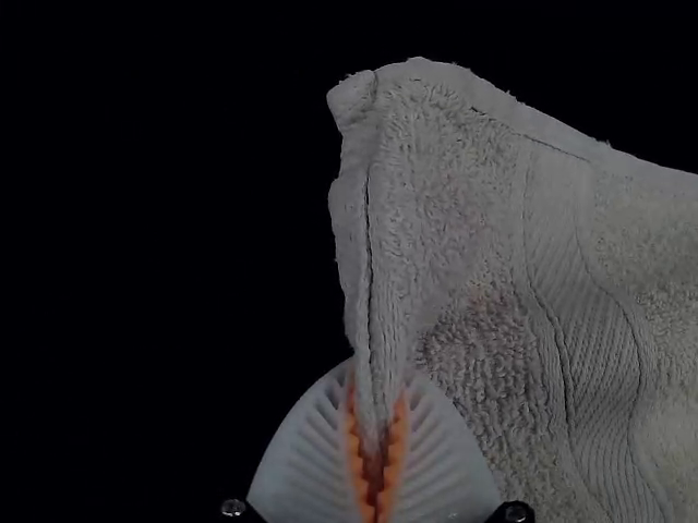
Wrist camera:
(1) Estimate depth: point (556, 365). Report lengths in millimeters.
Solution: 158 mm
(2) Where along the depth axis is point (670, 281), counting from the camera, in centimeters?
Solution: 17.0 cm
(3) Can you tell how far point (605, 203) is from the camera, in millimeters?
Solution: 172 mm
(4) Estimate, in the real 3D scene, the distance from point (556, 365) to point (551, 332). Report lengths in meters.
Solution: 0.009 m
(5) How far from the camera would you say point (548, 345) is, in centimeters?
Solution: 16.0 cm
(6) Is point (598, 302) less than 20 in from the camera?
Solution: yes
